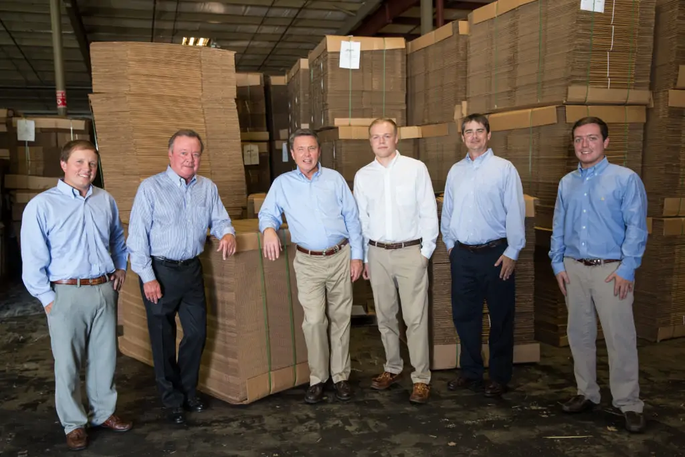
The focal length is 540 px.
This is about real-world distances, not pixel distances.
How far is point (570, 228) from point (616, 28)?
2.05 m

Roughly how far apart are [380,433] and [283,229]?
151cm

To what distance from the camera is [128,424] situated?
11.0ft

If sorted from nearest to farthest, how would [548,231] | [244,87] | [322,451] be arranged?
[322,451] < [548,231] < [244,87]

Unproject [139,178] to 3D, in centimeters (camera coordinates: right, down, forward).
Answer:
(-169, -42, 451)

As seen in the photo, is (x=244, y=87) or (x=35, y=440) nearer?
(x=35, y=440)

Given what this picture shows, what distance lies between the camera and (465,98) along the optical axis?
5.30 metres

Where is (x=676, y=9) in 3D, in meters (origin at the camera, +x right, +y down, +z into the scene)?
(2.82, -1.84, 4.56)

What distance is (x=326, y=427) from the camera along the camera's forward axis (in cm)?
336

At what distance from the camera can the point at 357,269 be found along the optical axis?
3.68m

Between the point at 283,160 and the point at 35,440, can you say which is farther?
the point at 283,160

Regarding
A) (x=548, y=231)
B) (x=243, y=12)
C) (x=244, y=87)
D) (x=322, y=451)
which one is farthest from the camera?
(x=243, y=12)

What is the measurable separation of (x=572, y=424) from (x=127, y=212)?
381 cm

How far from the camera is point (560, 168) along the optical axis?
4453 millimetres

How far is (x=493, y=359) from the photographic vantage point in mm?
3768

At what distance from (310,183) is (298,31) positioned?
802cm

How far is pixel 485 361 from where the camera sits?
4277 millimetres

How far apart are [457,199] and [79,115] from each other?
69.6 feet

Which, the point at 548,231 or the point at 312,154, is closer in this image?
the point at 312,154

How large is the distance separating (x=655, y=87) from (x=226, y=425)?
14.8 ft

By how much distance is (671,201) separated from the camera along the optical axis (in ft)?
15.9

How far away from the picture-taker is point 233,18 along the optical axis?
9633 millimetres

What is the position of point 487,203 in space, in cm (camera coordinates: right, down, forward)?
(95, -17, 356)
